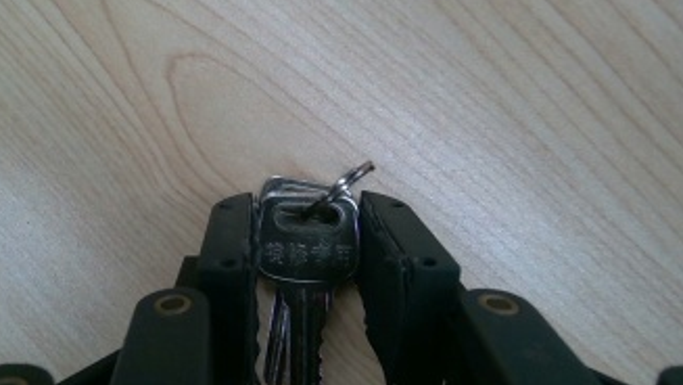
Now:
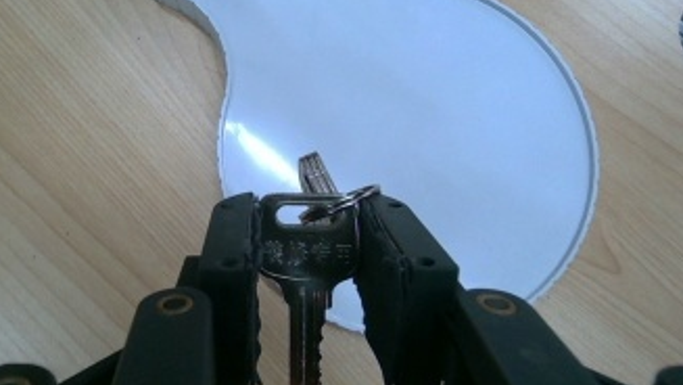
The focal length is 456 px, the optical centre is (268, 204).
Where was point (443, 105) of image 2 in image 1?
out of view
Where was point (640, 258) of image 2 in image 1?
out of view
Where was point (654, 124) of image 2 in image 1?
out of view
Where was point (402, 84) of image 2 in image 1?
out of view
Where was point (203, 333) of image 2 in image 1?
on the gripper
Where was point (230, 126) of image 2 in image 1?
out of view
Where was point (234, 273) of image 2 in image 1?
on the gripper
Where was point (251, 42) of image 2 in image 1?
out of view
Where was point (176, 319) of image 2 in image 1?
on the gripper
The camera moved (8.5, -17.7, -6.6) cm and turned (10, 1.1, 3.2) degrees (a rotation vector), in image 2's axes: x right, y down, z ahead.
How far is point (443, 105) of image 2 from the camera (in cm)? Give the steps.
Same point in image 1: out of view, so can't triangulate
Estimated depth ≈ 20.9 cm
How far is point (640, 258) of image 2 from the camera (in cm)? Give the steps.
Same point in image 1: out of view, so can't triangulate
Estimated depth ≈ 20.6 cm
